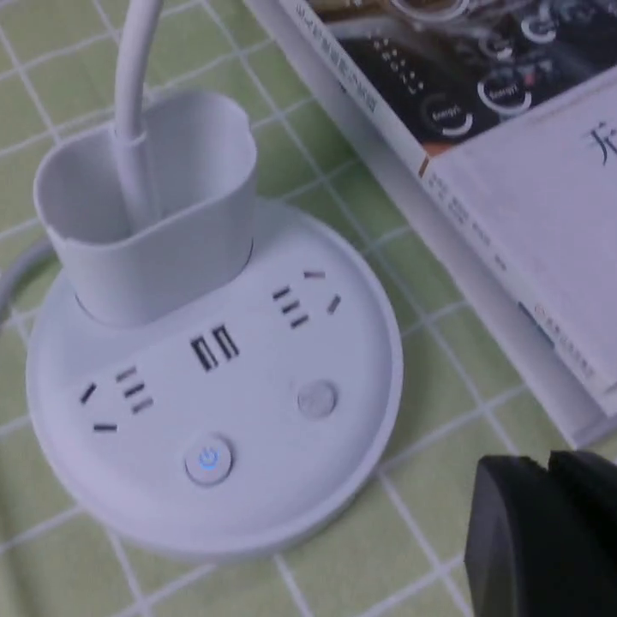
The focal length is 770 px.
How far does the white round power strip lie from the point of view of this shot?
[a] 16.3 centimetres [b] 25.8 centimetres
b

